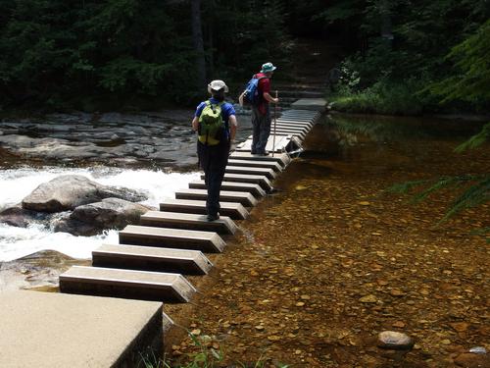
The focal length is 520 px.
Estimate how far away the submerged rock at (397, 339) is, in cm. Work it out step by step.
Edge pixels: (377, 338), (413, 341)
Physical size ≈ 31.8 cm
Size in pixels = √((413 - 377)² + (341 - 338)²) = 36 px
Depth = focal length · physical size / size in pixels = 520 · 31.8 / 36 = 459.3 cm
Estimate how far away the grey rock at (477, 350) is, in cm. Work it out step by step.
Edge pixels: (469, 349), (486, 350)
Physical size ≈ 15.1 cm
Size in pixels = √((486 - 469)² + (350 - 349)²) = 17 px
Depth = focal length · physical size / size in pixels = 520 · 15.1 / 17 = 461.9 cm
